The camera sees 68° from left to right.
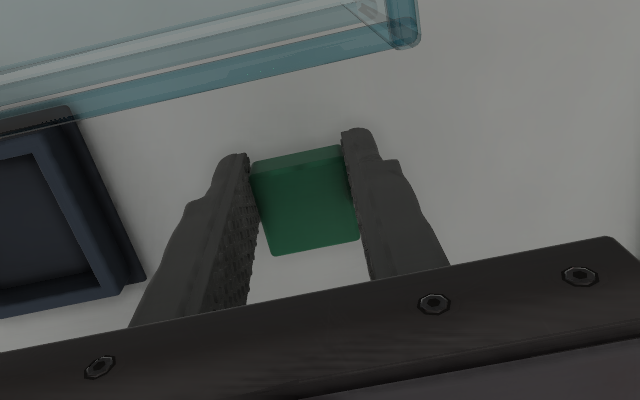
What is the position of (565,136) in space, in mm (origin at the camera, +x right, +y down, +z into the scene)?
(121, -31, 235)

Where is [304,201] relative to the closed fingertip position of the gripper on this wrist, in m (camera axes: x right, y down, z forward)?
(0.002, 0.012, -0.010)

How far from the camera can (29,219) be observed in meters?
0.239

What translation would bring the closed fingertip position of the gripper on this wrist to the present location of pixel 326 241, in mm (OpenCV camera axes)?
(10, 28, -2)

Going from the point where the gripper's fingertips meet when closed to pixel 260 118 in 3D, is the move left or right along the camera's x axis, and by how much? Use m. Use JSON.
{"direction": "left", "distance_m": 0.020}

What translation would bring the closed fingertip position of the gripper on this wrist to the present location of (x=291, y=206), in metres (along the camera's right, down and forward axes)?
(-0.003, 0.014, -0.009)

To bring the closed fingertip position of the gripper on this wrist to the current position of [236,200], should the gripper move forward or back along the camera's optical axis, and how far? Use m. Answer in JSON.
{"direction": "back", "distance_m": 0.037}

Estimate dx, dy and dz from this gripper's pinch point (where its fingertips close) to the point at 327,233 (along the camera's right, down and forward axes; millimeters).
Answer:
(11, 25, -3)

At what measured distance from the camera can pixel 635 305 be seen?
0.198ft

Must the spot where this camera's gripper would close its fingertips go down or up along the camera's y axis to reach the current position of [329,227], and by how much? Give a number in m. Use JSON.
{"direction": "down", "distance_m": 0.022}

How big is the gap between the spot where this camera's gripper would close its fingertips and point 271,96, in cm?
5.3

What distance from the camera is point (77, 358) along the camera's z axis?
74 mm

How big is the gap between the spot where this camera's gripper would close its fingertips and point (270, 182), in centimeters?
1.8

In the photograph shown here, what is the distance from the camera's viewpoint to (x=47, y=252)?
24.8 cm

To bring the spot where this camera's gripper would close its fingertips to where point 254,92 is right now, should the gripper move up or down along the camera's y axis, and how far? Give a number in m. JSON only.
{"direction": "up", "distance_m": 0.038}

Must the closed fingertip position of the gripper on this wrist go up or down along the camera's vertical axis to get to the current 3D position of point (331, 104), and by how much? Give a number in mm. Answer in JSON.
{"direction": "up", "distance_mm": 33}

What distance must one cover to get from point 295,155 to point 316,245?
36 millimetres

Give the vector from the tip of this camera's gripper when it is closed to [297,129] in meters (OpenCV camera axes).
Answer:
(-0.003, -0.022, 0.043)

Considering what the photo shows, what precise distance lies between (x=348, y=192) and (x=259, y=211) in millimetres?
34

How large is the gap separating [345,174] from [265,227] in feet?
0.120
